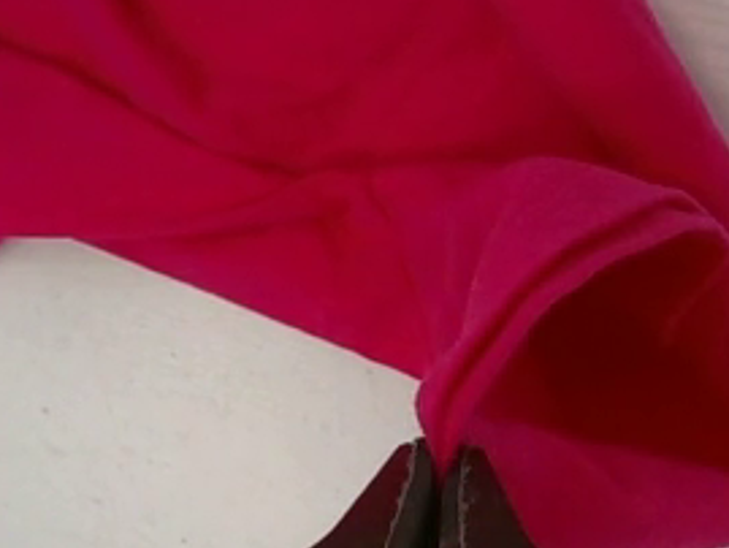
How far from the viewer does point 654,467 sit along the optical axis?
9.03 inches

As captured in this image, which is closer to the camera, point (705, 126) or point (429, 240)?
point (705, 126)

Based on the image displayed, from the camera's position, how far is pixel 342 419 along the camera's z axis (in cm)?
34.1

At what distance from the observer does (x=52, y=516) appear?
0.41 m

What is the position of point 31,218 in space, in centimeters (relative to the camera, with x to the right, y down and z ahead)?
(-10.4, -1.7, 35.0)

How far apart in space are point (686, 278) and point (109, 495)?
247 mm

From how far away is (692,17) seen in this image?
0.896 feet

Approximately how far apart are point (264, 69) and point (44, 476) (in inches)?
7.33

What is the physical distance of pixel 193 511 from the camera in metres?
0.38

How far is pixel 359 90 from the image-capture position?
1.013 ft

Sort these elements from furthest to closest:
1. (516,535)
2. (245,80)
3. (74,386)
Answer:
(74,386), (245,80), (516,535)

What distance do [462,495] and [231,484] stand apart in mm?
256

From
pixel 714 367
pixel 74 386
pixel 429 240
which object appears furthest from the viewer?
pixel 74 386

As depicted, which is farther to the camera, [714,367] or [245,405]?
[245,405]

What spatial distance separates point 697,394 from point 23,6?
233mm

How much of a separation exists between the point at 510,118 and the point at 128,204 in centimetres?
12.1

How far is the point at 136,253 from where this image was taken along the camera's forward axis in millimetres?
343

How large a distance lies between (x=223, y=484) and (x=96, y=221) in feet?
0.32

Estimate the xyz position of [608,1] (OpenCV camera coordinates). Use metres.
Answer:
(0.057, -0.063, 0.247)

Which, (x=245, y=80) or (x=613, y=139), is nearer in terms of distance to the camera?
(x=613, y=139)

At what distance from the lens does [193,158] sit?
326 millimetres

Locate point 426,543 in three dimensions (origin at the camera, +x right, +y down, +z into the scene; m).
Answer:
(0.007, 0.029, 0.112)

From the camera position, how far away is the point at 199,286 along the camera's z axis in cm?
34.0
